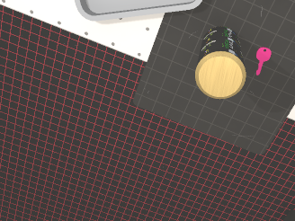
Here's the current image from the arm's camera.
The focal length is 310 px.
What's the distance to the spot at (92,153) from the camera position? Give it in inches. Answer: 64.6 in
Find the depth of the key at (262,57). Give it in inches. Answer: 16.5 in
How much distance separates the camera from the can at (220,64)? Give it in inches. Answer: 12.1 in
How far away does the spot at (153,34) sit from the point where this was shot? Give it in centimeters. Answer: 44.7 cm
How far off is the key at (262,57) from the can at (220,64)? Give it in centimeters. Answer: 14.7 cm
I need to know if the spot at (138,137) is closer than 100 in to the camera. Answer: yep
